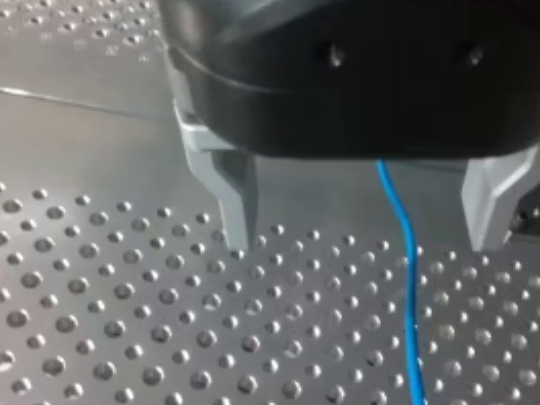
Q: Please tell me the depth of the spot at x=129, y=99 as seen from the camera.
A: I'd say 37.8 centimeters.
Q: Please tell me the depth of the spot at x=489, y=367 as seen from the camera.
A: I'd say 30.2 centimeters.
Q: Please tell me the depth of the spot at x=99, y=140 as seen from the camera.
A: I'd say 35.2 centimeters.
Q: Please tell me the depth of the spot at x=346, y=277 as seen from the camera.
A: I'd say 32.1 centimeters.
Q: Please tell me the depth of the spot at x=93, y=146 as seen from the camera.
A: I'd say 34.8 centimeters.
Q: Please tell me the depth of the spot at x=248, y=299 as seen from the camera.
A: I'd say 30.2 centimeters.
